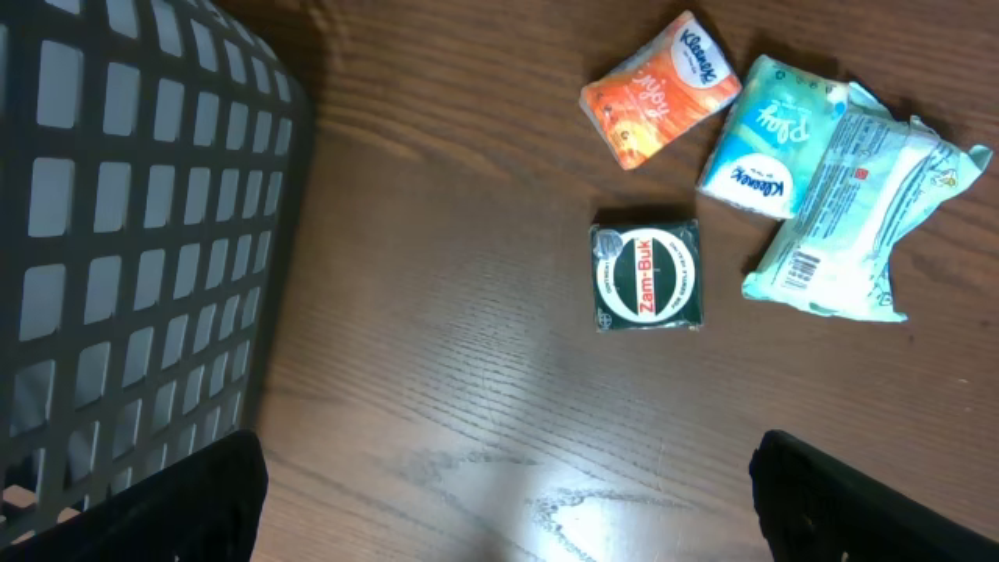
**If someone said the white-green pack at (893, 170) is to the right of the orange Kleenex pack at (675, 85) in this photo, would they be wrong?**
No

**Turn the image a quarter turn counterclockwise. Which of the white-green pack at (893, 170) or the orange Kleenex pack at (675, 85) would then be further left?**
The orange Kleenex pack

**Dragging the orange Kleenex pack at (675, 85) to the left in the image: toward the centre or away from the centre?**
Toward the centre

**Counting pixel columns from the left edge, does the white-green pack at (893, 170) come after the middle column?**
Yes

